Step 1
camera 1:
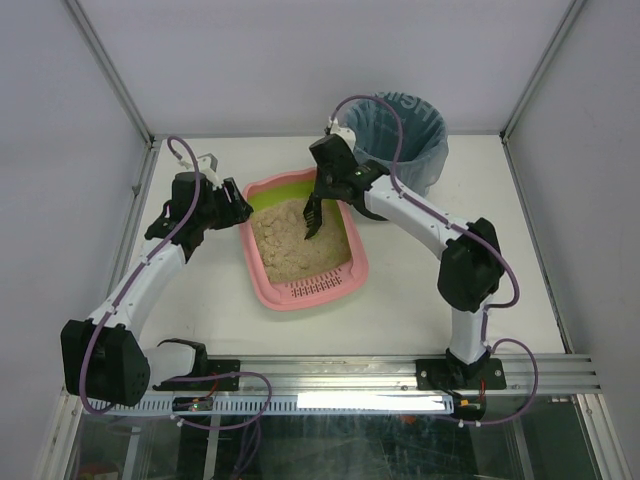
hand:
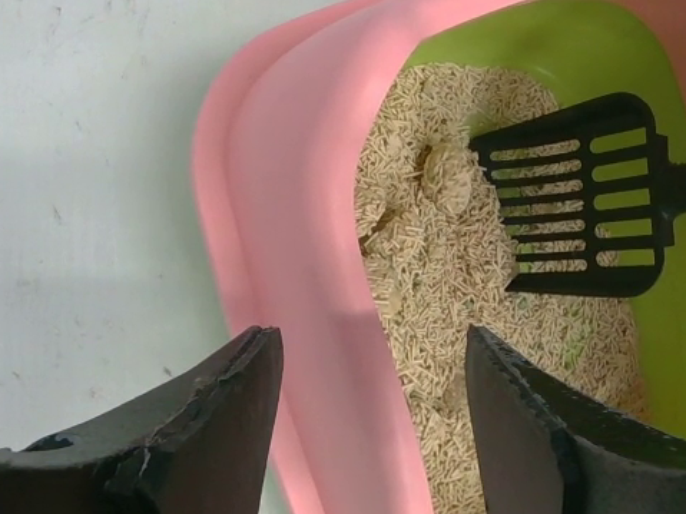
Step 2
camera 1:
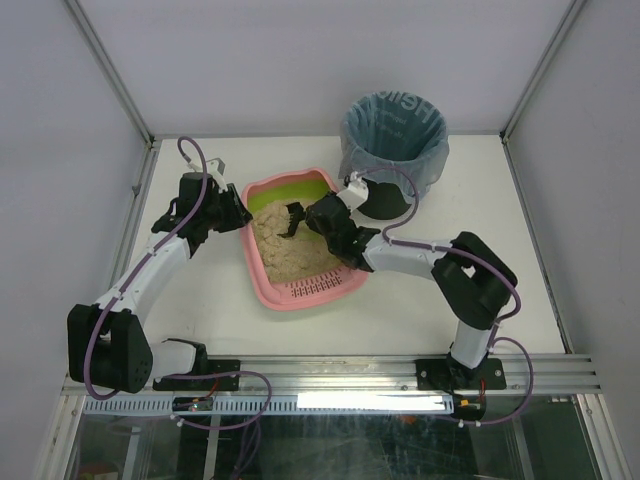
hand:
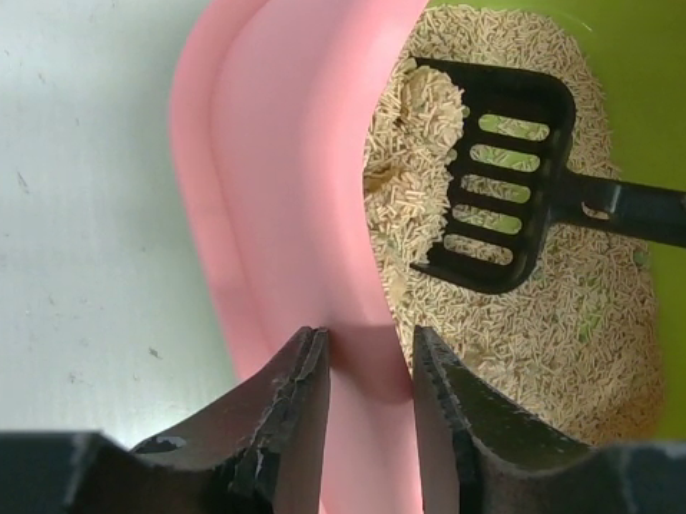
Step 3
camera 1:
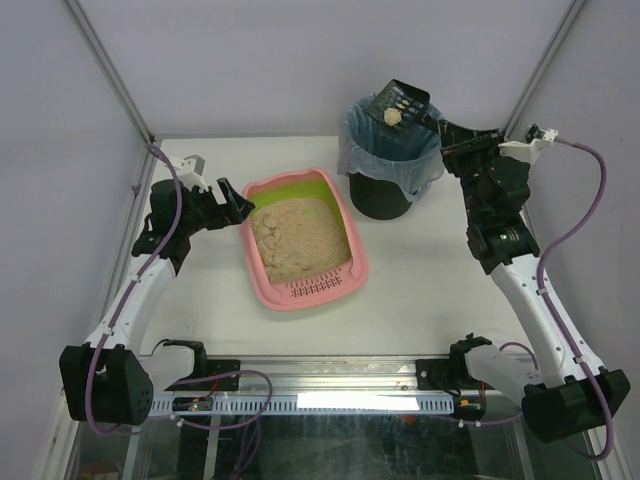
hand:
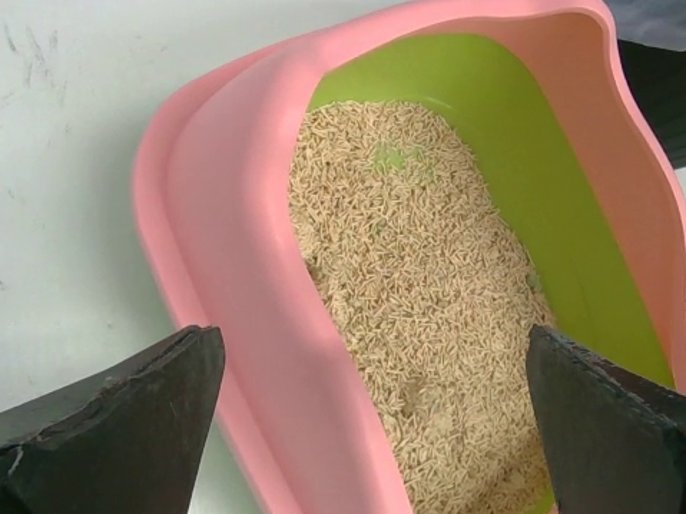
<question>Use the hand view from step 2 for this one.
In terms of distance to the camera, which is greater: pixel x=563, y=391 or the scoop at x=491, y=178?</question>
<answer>pixel x=563, y=391</answer>
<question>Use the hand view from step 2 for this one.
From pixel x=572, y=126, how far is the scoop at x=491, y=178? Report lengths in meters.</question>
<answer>roughly 0.042 m</answer>
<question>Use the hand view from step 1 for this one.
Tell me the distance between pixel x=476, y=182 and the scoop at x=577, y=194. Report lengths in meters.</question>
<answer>roughly 0.063 m</answer>
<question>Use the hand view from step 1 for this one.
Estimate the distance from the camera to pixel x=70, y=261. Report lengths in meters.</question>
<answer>roughly 0.270 m</answer>
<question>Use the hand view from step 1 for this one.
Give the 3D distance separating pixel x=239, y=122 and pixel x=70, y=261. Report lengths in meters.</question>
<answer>roughly 0.119 m</answer>
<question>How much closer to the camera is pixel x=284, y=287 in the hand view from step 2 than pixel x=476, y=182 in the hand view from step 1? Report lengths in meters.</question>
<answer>0.173 m</answer>
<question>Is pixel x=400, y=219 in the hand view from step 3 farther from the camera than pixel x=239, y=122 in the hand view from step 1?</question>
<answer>yes</answer>
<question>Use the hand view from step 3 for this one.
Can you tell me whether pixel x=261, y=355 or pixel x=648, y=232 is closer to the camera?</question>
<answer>pixel x=261, y=355</answer>
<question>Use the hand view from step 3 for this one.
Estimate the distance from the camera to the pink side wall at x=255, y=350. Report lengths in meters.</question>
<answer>roughly 0.215 m</answer>
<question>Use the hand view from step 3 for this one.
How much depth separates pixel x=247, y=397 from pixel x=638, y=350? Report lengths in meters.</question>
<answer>roughly 0.128 m</answer>
